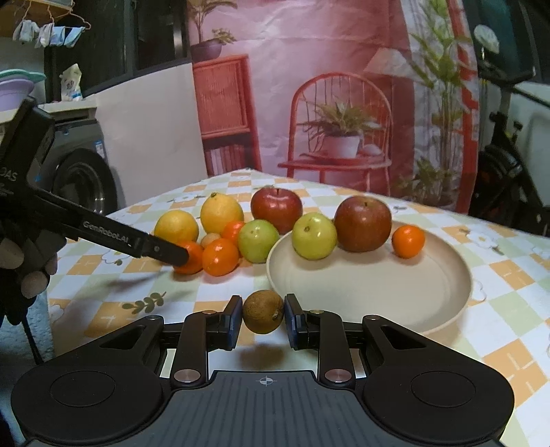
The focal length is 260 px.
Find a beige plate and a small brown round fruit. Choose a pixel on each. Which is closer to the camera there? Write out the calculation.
Beige plate: at (422, 292), depth ≈ 19.8 cm
Small brown round fruit: at (262, 308), depth ≈ 13.5 cm
Compare the depths: 13.5 < 19.8
Answer: small brown round fruit
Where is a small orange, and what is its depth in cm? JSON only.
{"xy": [409, 238], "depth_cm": 23.7}
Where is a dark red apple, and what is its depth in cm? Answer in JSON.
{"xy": [361, 218], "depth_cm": 24.4}
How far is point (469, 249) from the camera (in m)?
0.254
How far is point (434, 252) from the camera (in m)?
0.233
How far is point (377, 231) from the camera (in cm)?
24.2
